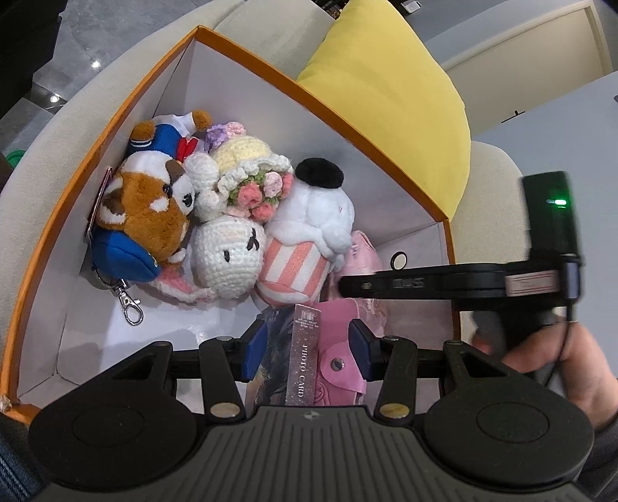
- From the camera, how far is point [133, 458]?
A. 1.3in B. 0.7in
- A
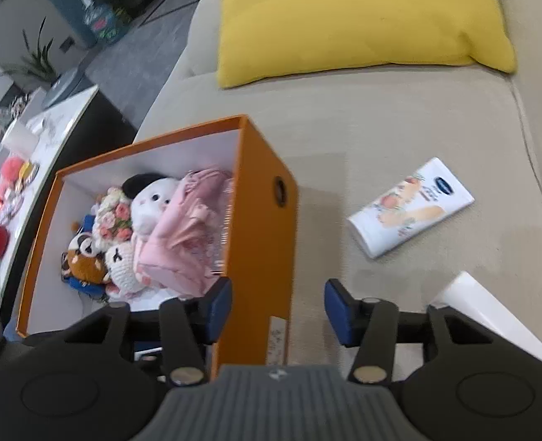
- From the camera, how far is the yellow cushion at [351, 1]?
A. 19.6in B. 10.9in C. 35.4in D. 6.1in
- B
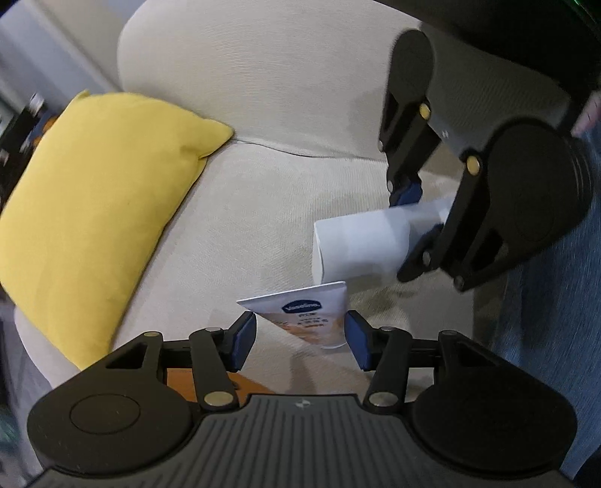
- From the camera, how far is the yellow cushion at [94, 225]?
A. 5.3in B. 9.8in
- B
